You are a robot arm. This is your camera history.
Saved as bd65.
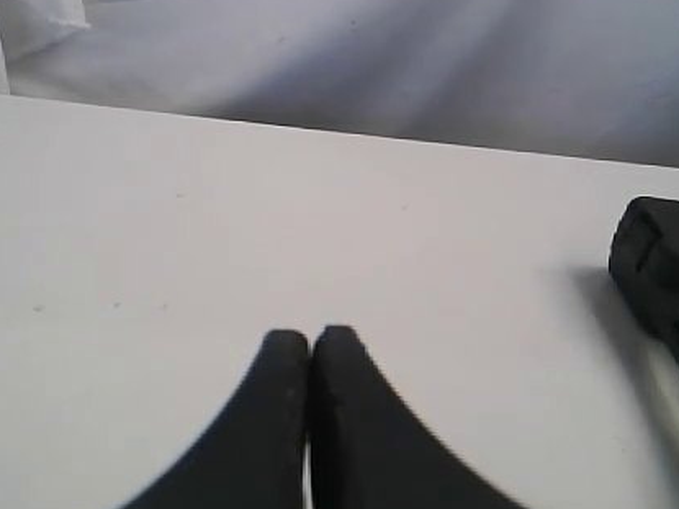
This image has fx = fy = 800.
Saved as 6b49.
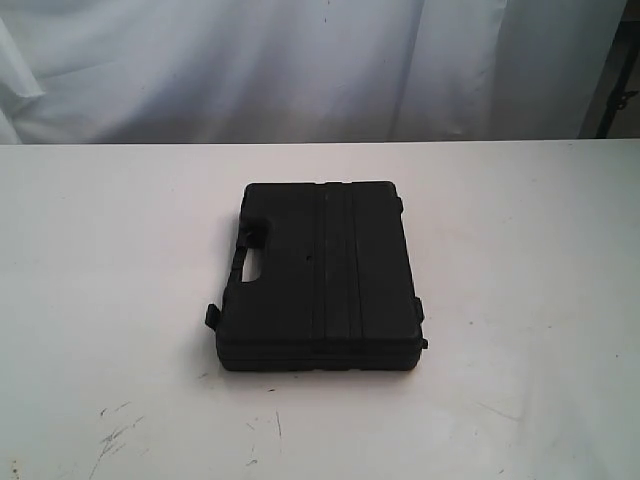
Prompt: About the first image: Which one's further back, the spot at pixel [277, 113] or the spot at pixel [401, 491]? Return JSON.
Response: {"result": "spot at pixel [277, 113]"}

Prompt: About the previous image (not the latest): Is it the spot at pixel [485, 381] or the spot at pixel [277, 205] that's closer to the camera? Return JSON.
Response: {"result": "spot at pixel [485, 381]"}

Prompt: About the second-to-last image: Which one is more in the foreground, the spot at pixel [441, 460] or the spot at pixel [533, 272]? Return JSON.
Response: {"result": "spot at pixel [441, 460]"}

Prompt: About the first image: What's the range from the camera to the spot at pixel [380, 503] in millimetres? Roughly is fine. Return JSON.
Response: {"result_mm": 72}

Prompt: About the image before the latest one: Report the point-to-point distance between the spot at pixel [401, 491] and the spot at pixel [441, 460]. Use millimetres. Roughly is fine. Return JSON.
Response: {"result_mm": 8}

